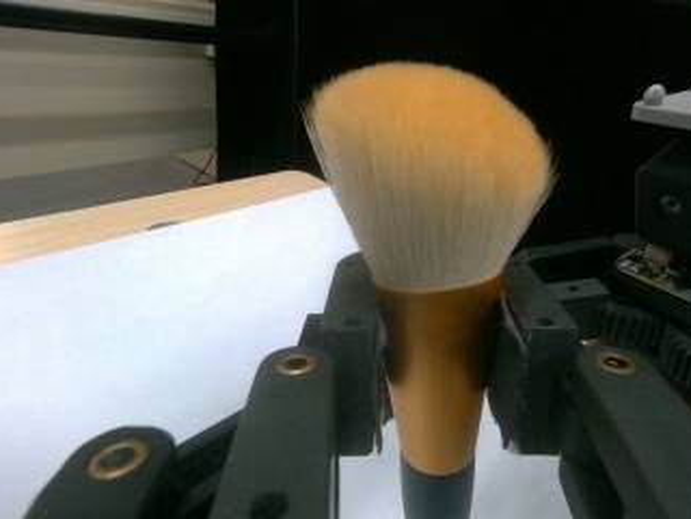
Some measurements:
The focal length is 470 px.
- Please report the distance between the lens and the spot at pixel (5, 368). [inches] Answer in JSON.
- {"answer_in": 10.9}
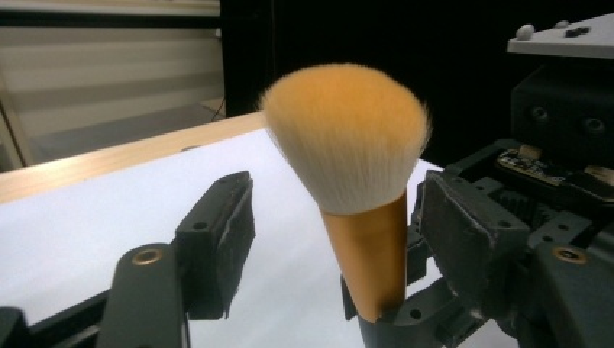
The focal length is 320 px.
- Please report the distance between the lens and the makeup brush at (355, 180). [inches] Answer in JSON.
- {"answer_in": 2.6}
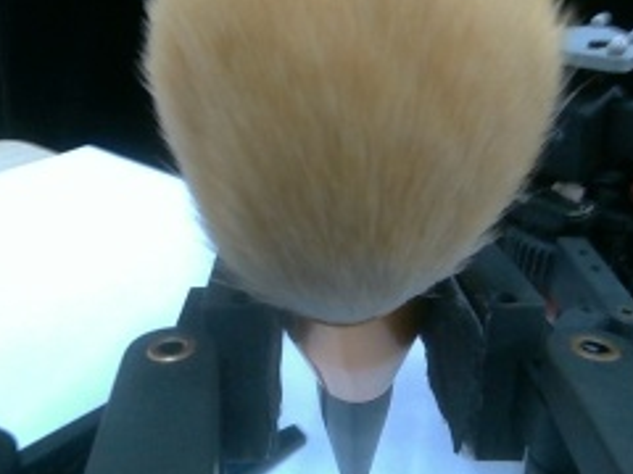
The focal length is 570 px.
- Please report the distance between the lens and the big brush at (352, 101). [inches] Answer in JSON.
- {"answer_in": 2.2}
